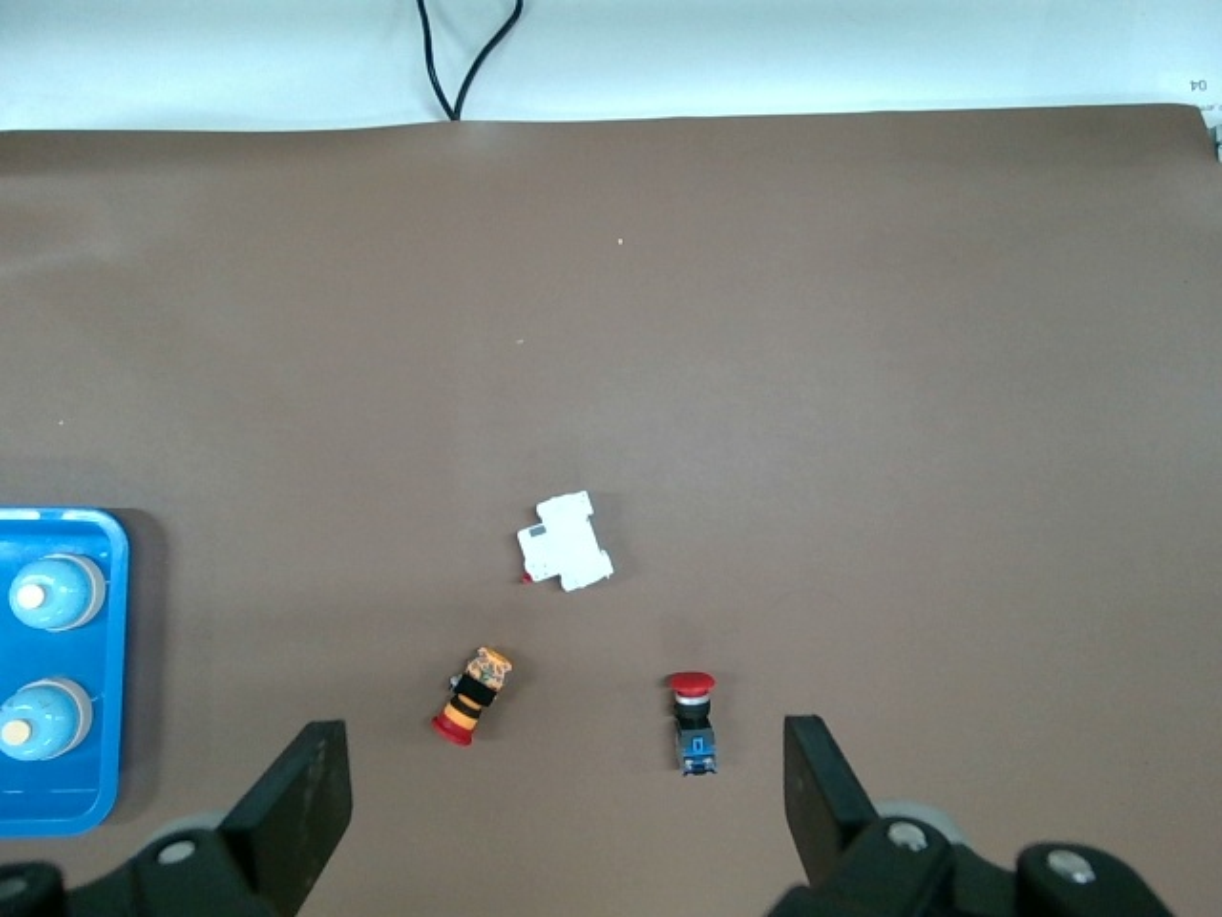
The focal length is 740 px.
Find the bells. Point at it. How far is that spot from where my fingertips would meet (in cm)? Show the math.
Where the fingertips would meet: at (566, 730), depth ≈ 16.4 cm
Bells: at (39, 717), depth ≈ 58.9 cm
Forward = object depth − fingertip depth = 58.9 − 16.4 = 42.5 cm
Right of the fingertips ≈ -45.3 cm
Down from the fingertips ≈ 14.6 cm
Straight-line distance = √(forward² + right² + down²) = √(42.5² + (-45.3)² + 14.6²) = 63.8 cm
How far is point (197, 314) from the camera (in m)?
0.649
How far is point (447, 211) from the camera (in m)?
0.663
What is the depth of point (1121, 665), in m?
0.660
